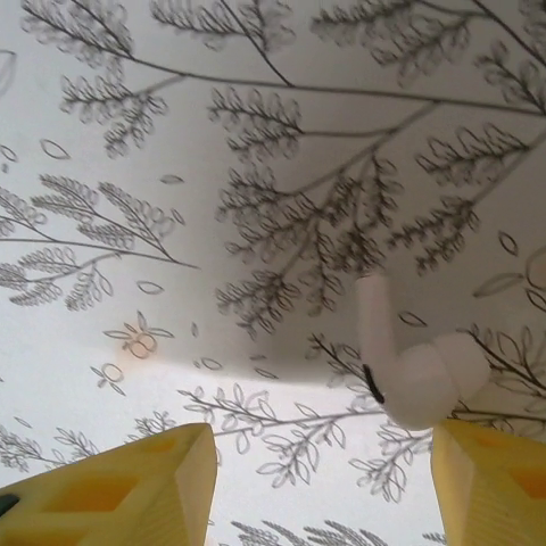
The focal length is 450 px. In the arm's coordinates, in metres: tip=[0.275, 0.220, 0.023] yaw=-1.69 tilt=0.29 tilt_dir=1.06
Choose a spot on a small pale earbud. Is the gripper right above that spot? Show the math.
Small pale earbud: at (420, 383)
Going straight down, the gripper lands at: (337, 408)
Error right in the image ~ 0.019 m
Error up in the image ~ 0.012 m
Image right, in the arm's axes = (cos(yaw), sin(yaw)) = (cos(-1.69), sin(-1.69)) = (-0.119, -0.993)
Image up, in the arm's axes = (-sin(yaw), cos(yaw)) = (0.993, -0.119)
Move = error right * image right + error up * image up = 0.019 * (-0.119, -0.993) + 0.012 * (0.993, -0.119) = (0.010, -0.020) m
New position = tip + move = (0.275, 0.220) + (0.010, -0.020) = (0.285, 0.200) m
Distance to move = sqrt(0.010**2 + (-0.020)**2) = 0.022 m
Lined up (within 0.02 m)? 0.022 >= 0.02, so no
